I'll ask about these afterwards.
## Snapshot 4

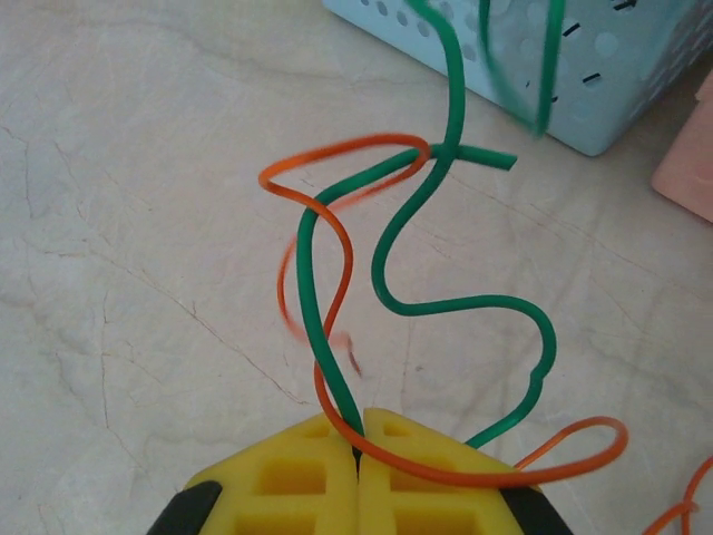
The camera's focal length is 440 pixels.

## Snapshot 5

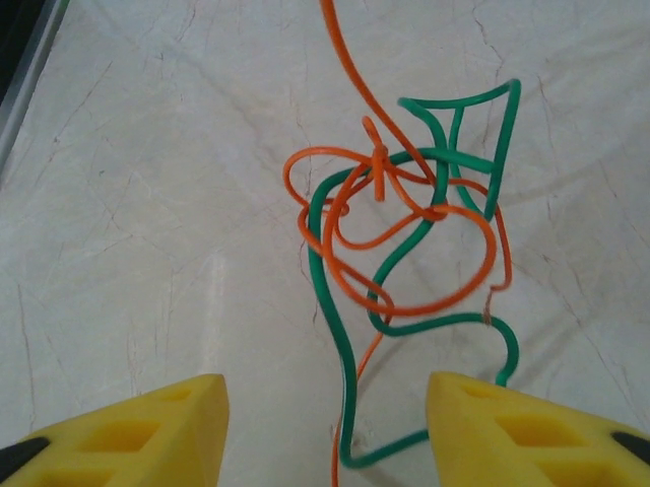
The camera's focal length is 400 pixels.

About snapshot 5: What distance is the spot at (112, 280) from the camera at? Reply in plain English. Looks like 6.2 inches.
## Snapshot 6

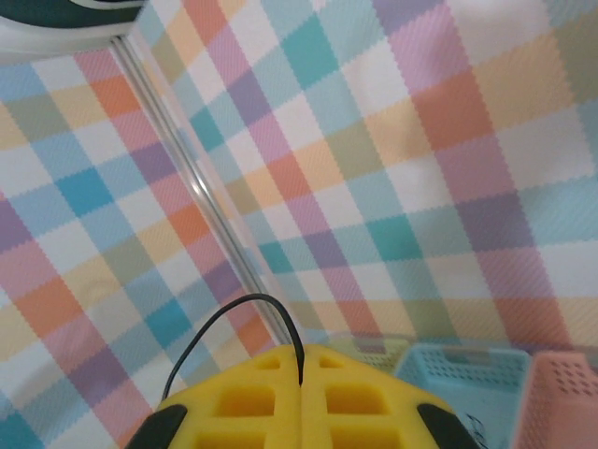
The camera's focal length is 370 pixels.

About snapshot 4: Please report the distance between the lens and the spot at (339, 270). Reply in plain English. It's 7.3 inches away.
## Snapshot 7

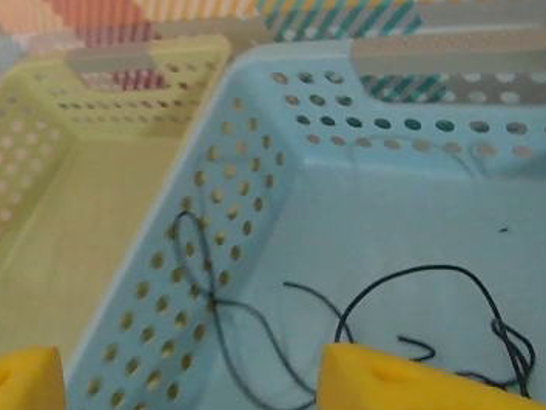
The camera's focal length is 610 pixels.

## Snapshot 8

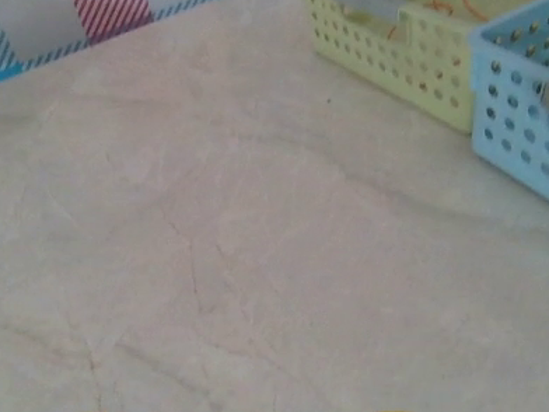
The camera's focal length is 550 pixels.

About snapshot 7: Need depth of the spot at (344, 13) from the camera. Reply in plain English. 12.0 inches or so.
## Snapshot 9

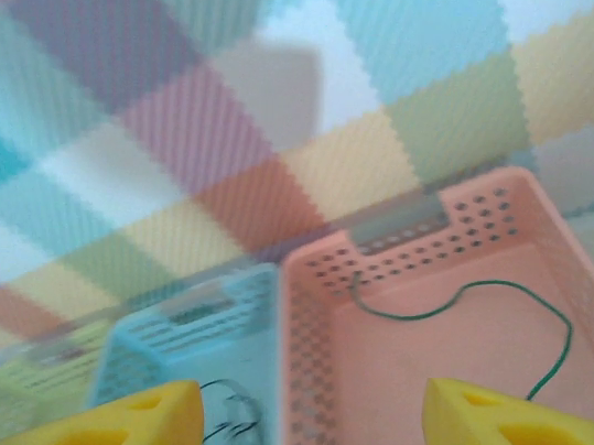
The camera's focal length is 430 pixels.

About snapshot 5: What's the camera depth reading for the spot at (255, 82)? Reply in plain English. Estimated at 7.4 inches.
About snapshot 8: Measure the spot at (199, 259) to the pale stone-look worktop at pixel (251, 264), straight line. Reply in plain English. That's roughly 1.3 inches.
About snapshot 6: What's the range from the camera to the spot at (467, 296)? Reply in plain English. Estimated at 24.7 inches.
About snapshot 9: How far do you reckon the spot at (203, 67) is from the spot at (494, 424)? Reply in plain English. Around 10.9 inches, point to point.
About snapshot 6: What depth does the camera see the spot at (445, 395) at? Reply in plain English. Roughly 26.3 inches from the viewpoint.
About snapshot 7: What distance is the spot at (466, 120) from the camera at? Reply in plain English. That's 10.9 inches.
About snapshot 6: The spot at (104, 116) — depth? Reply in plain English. The spot at (104, 116) sits about 33.1 inches away.
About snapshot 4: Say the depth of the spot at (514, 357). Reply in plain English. Roughly 6.2 inches from the viewpoint.
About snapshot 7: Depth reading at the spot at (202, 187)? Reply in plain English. Its depth is about 11.4 inches.
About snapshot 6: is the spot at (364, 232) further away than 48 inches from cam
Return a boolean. false
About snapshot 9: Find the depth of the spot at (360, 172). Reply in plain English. About 13.8 inches.
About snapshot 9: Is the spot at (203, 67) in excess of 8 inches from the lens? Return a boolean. true
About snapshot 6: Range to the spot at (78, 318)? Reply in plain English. Around 29.3 inches.
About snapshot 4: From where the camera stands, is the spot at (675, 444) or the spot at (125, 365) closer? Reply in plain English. The spot at (675, 444).
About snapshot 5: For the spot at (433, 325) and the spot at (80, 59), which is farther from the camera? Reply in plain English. The spot at (80, 59) is the more distant one.
